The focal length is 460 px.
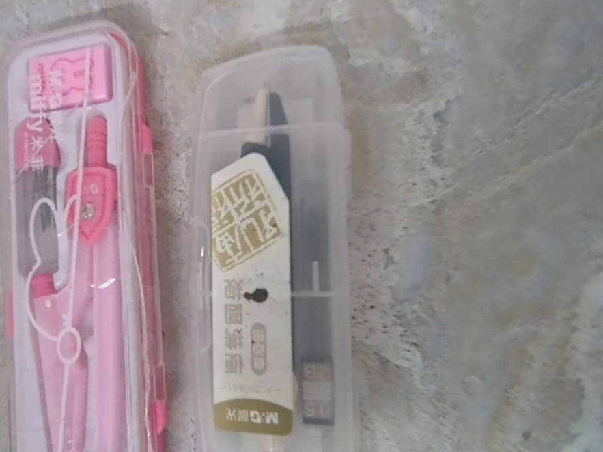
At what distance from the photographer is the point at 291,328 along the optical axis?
0.13 m

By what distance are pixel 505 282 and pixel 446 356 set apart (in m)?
0.03

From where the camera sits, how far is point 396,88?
155 mm

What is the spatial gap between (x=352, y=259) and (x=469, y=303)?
0.112 ft

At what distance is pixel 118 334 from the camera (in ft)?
0.46

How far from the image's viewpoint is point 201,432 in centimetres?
14.5

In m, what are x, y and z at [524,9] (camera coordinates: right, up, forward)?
(0.062, 0.059, 0.156)

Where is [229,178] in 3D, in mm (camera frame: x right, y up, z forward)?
(-23, 13, 141)

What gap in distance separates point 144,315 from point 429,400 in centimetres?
8.9

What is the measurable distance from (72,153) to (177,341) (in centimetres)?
7.0

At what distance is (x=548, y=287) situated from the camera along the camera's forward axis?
0.490ft

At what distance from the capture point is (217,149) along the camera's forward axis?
0.481 feet

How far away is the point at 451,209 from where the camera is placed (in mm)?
152

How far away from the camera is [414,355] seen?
0.487ft

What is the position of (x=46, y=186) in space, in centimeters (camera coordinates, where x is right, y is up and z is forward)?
(-8.7, 1.3, 14.2)

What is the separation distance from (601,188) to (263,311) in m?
0.10

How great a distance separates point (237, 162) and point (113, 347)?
6.8 centimetres

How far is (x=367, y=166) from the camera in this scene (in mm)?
153
